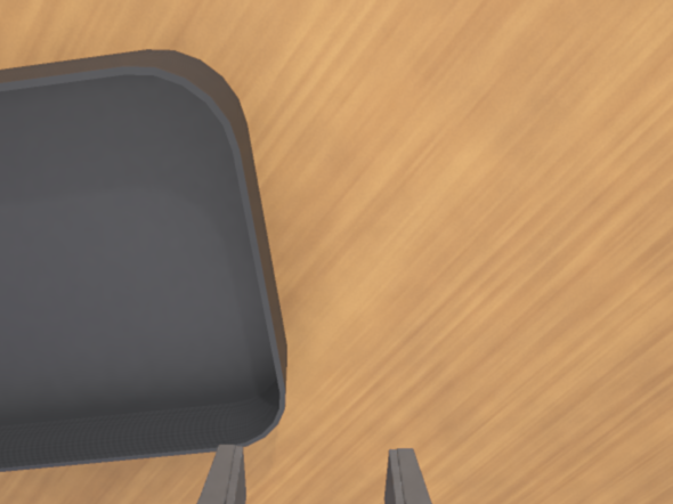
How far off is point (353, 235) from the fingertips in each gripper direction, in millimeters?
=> 14mm to the right, 12mm up and 116mm forward, relative to the hand.
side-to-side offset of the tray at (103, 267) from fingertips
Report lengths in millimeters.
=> It comes to 92mm to the left.
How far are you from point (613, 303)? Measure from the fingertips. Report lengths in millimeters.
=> It measures 179mm.
